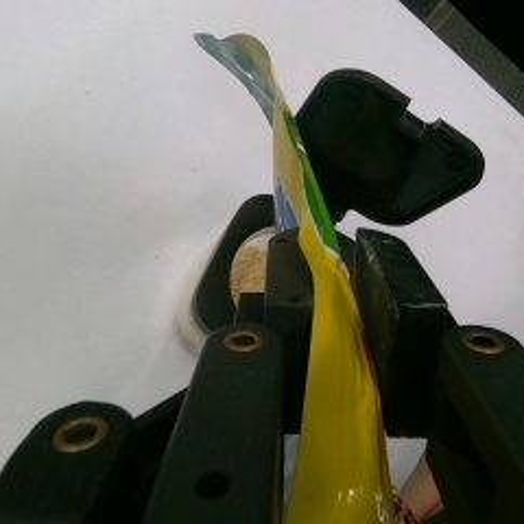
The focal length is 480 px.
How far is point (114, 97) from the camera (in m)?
0.300
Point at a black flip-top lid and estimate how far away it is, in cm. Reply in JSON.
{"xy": [396, 164], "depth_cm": 19.3}
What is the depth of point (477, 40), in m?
1.304
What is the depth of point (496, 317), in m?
0.364
